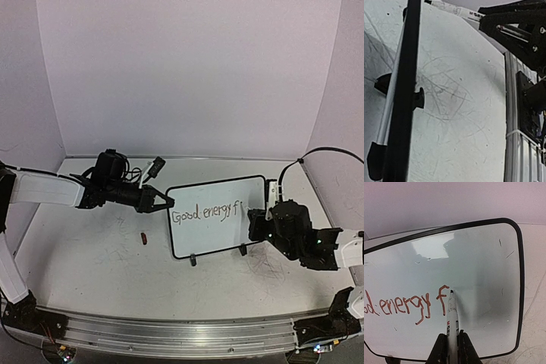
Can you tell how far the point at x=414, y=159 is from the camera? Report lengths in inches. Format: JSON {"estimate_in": 12.5}
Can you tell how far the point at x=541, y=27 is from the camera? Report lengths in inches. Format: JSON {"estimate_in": 10.0}
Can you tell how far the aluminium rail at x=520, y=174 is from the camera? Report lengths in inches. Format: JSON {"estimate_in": 17.6}
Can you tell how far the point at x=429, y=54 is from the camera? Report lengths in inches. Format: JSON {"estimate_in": 18.1}
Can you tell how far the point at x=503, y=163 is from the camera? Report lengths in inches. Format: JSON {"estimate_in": 17.5}
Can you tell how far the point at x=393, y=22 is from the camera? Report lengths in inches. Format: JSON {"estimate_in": 17.1}
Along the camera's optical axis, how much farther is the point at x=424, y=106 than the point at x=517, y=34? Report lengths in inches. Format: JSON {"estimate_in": 4.4}
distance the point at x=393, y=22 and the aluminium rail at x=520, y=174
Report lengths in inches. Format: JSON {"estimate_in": 13.8}
